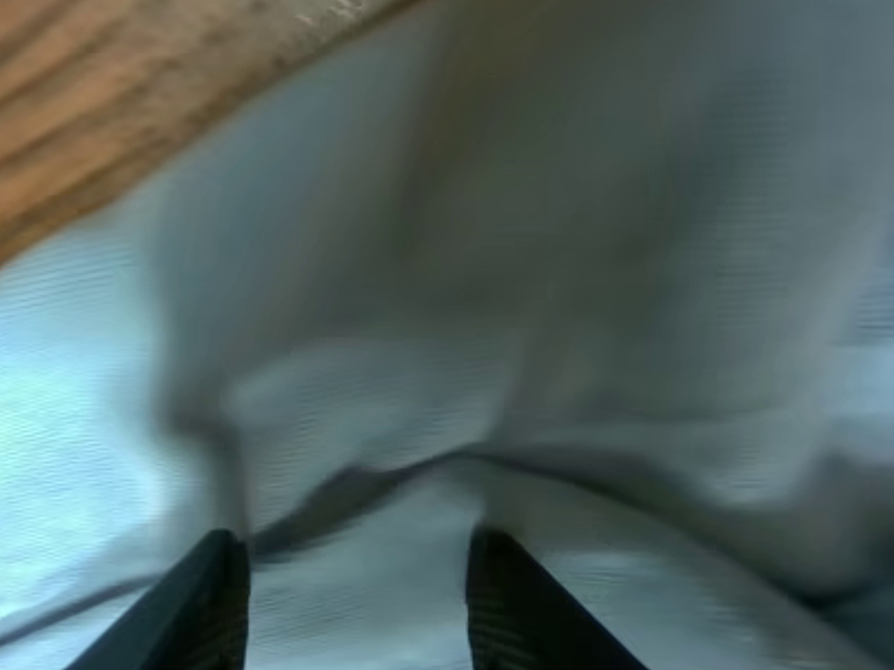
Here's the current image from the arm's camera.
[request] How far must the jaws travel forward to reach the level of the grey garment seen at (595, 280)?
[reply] 10 millimeters
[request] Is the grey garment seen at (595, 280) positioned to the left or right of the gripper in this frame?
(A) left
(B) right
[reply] B
